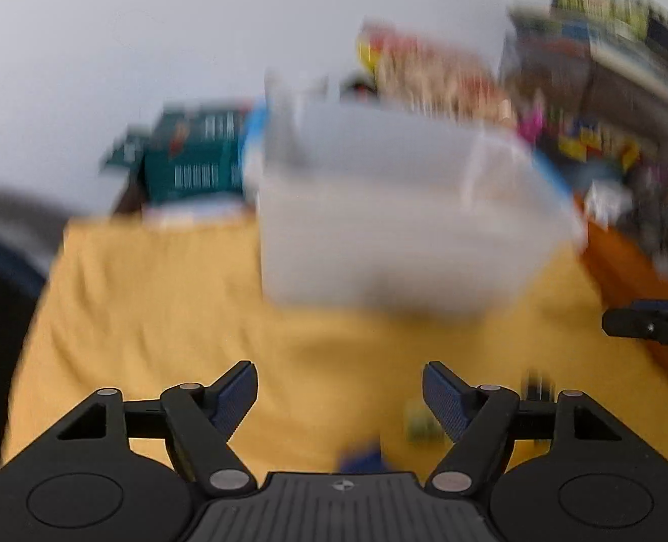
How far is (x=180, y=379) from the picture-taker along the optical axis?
243 millimetres

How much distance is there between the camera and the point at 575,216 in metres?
0.275

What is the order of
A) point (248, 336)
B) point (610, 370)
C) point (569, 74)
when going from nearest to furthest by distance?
point (248, 336), point (610, 370), point (569, 74)

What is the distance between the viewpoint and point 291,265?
290 mm

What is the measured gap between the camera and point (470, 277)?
0.999 feet

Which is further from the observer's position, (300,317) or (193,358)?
(300,317)

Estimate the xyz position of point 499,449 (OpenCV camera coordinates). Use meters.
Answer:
(0.035, 0.038, 0.068)

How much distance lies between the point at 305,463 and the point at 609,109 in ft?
2.212

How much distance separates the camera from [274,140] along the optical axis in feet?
1.054

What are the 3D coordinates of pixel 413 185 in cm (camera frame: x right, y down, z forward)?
(9.2, -9.9, 42.1)

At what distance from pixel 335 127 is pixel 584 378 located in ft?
1.198

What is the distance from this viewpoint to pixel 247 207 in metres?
0.404

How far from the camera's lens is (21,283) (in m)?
0.483

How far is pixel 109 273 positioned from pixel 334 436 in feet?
0.782

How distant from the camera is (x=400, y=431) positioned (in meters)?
0.252

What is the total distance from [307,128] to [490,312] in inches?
10.30

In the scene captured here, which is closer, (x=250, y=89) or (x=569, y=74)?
(x=569, y=74)

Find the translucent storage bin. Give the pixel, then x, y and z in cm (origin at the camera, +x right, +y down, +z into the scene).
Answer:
[405, 223], at (4.9, -3.3, 25.4)
